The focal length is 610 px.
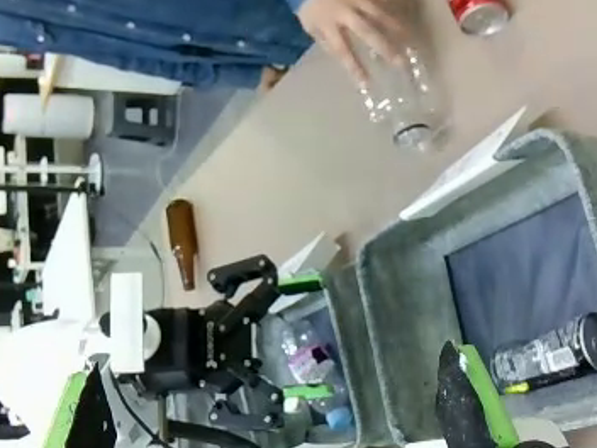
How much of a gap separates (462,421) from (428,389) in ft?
1.724

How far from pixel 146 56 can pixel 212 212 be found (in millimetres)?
378

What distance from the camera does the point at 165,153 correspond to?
4077 mm

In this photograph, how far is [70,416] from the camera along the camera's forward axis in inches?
4.77

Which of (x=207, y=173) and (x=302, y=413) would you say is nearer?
(x=302, y=413)

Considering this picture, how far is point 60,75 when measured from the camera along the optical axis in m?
3.334

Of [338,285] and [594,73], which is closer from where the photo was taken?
[594,73]

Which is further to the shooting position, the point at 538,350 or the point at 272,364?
the point at 272,364

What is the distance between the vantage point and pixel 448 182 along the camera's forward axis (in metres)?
0.548

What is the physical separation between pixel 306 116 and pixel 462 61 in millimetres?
316

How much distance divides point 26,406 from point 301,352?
0.406 metres

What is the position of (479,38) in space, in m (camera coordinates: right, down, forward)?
(0.193, -0.195, 0.617)

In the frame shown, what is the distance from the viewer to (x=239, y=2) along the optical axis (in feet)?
2.816

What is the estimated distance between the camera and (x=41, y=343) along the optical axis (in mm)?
554

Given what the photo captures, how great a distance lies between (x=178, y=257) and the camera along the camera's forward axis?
125.5 cm

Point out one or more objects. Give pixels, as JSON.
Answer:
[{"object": "clear bottle", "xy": [401, 99]}]

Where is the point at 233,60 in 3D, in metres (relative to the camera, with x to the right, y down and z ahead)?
(-0.104, -0.267, 0.981)

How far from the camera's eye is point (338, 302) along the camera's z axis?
0.691 meters
